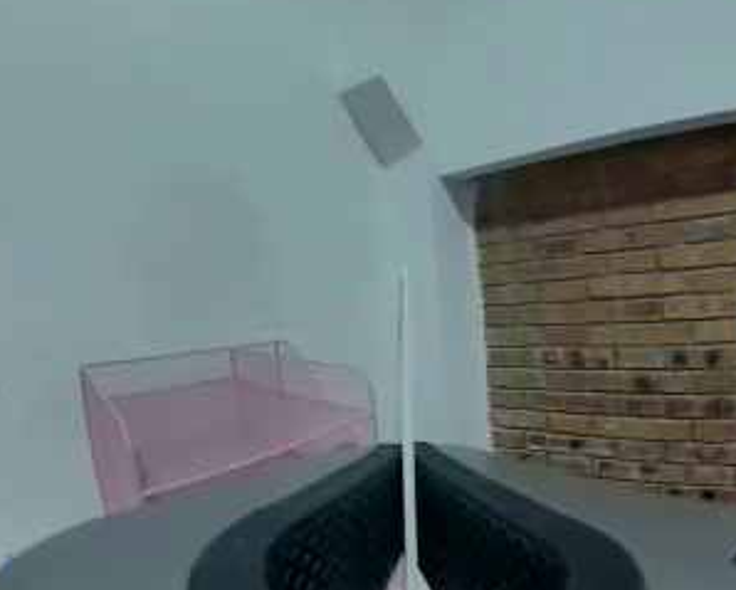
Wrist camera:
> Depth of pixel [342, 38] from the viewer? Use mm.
877 millimetres.
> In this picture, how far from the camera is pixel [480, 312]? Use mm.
1011 millimetres.
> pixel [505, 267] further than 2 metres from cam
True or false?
False.
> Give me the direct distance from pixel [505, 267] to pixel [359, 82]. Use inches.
24.0 inches.
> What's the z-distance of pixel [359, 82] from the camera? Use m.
0.819 metres.
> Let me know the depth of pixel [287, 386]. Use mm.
478 millimetres.
